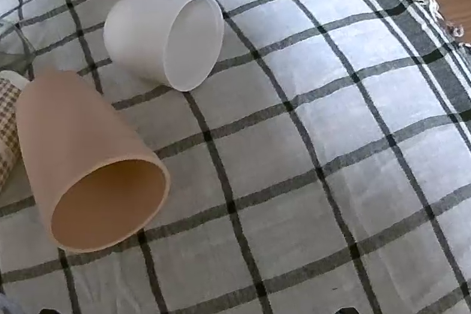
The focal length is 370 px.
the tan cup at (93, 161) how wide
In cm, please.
6.4cm
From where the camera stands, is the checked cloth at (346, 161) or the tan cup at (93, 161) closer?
The tan cup
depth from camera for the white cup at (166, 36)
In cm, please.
20.4cm
